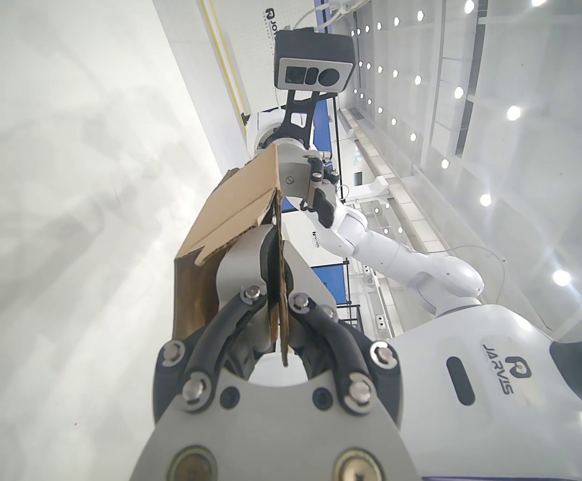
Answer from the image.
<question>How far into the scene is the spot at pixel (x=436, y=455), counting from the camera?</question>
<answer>Along the camera's viewing axis, the spot at pixel (x=436, y=455) is 283 millimeters out.</answer>
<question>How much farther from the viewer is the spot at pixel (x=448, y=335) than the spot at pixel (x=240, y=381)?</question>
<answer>Relative to the spot at pixel (x=240, y=381), the spot at pixel (x=448, y=335) is further back by 298 millimeters.</answer>
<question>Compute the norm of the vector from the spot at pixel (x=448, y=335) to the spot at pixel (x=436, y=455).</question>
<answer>A straight line from the spot at pixel (x=448, y=335) to the spot at pixel (x=436, y=455) would be 179 millimeters long.</answer>
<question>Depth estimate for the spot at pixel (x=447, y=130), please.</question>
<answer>From the viewpoint of this photo, the spot at pixel (x=447, y=130) is 4251 millimeters away.</answer>
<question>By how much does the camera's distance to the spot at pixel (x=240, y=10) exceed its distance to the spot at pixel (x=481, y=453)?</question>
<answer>The difference in camera distance, the spot at pixel (x=240, y=10) minus the spot at pixel (x=481, y=453), is 1826 millimeters.</answer>
